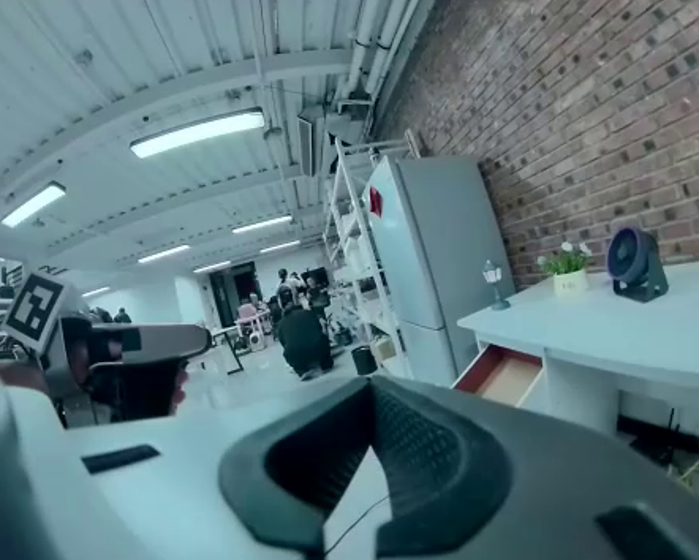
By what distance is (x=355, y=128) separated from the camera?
2.237 meters

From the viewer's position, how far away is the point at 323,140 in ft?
7.845

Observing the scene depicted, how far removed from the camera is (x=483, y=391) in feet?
2.572

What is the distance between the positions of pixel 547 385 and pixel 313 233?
3.899m

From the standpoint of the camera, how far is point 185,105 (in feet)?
5.374

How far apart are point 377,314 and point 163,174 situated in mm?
3133

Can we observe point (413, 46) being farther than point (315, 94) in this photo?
No

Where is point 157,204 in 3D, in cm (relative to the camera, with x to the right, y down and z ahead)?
(-293.7, -107.8, 302.0)

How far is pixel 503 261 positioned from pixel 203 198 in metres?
3.764

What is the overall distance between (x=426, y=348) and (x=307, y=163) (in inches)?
104.51

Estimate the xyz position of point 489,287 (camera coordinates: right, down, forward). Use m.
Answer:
(0.697, 0.044, 1.079)

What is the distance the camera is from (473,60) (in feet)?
2.849

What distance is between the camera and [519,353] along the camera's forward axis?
74.7 cm

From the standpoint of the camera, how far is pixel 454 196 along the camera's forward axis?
3.503ft

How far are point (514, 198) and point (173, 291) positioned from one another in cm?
544.9

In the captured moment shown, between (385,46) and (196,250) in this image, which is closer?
(385,46)

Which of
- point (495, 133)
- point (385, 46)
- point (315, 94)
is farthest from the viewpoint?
point (315, 94)

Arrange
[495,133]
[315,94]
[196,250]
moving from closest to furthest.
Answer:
[495,133], [315,94], [196,250]

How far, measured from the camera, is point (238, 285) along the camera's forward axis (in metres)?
4.343

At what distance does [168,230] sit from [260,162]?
7.722 ft

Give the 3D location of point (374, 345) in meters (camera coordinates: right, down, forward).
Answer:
(0.232, 0.638, 2.273)

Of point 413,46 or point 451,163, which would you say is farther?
point 413,46

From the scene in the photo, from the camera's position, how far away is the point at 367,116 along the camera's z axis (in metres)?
1.999
